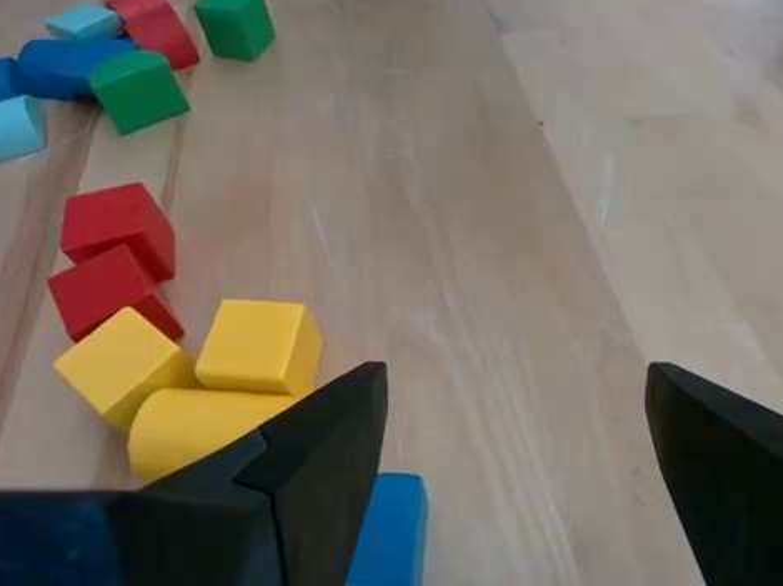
Question: check: width of one of the yellow blocks < 0.066 m? (Y/N)
Answer: Y

